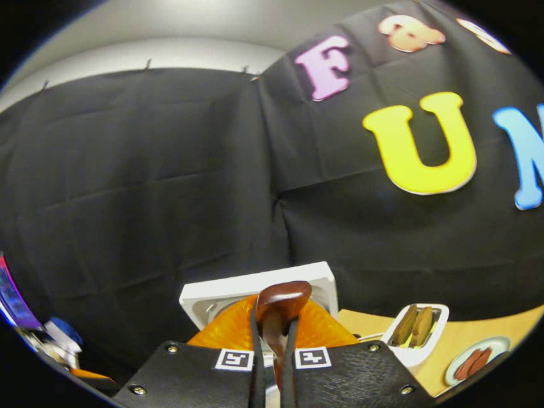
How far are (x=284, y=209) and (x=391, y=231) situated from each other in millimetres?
428

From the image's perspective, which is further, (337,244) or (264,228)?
(264,228)

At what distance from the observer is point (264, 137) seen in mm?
874

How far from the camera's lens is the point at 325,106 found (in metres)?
0.66

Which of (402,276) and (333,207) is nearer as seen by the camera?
(402,276)

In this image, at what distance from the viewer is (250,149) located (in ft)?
2.93

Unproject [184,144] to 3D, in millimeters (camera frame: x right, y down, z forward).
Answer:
(-361, -280, 767)

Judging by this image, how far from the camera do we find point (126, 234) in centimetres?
61.3

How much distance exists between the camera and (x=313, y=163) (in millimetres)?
741

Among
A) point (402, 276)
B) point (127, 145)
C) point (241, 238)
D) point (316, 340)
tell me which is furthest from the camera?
point (241, 238)

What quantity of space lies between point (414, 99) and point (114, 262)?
1.14 metres

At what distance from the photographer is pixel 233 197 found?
878mm

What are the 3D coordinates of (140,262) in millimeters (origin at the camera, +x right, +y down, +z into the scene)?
(-494, 246, 636)

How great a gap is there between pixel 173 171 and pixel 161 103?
37.5cm

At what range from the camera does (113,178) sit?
1.954 feet

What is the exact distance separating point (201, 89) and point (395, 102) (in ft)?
2.76

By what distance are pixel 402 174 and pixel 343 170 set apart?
0.667 feet

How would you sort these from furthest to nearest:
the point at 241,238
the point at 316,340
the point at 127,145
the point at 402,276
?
the point at 241,238
the point at 127,145
the point at 402,276
the point at 316,340

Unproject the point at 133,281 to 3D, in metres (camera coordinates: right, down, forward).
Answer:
(-0.530, 0.333, 0.608)

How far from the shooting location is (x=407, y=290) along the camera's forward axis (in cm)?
47.9

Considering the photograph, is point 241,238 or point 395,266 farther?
point 241,238

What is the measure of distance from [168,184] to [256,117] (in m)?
0.52

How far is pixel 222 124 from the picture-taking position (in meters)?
0.88
